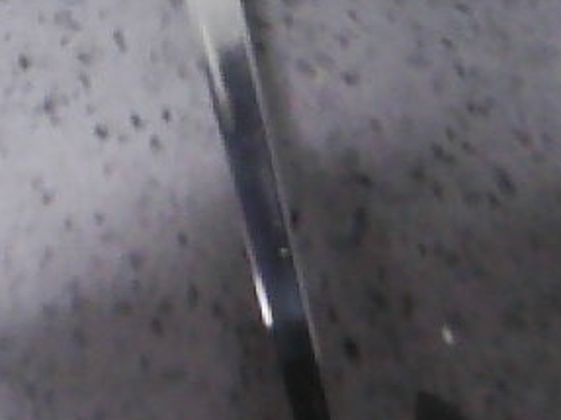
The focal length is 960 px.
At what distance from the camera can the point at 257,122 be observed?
140mm

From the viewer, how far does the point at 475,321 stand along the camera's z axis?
14.3cm

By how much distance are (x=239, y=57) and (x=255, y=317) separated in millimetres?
38

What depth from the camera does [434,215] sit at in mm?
143

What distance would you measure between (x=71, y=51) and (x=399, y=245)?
5.6 cm

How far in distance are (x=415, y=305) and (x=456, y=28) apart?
41 millimetres

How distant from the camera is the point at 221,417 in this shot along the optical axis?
0.142 m

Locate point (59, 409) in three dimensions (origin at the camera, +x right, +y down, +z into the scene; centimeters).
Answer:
(-3.3, 2.9, 14.0)

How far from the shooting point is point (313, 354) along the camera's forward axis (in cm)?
14.2

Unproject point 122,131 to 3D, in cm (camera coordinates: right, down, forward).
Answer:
(-2.3, -1.1, 14.0)

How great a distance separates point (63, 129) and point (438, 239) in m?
0.057

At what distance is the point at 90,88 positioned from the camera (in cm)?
13.9

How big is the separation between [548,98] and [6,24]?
79mm

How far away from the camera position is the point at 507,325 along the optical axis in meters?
0.144

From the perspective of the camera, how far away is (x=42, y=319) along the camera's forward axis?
5.50 inches

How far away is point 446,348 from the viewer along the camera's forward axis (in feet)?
0.470

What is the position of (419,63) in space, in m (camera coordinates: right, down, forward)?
(0.020, -0.021, 0.142)

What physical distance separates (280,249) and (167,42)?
1.35 inches
